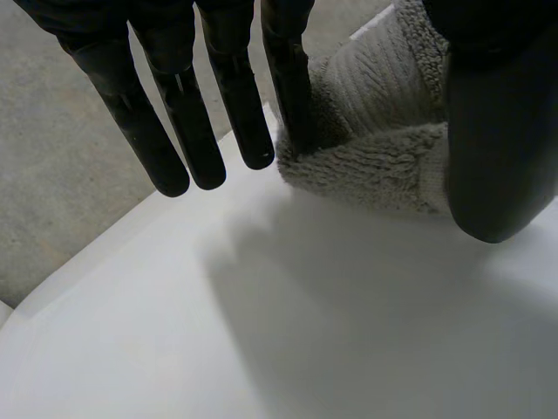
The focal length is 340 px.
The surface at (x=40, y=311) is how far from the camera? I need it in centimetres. 34.9 centimetres.
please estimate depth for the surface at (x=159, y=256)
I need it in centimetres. 25.5 centimetres.
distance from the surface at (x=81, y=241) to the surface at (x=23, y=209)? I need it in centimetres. 8.3 centimetres.
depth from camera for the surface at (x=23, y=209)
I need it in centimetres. 46.2 centimetres.
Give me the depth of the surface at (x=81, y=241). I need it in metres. 0.497 metres.
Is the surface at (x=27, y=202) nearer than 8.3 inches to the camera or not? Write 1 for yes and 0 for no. 0
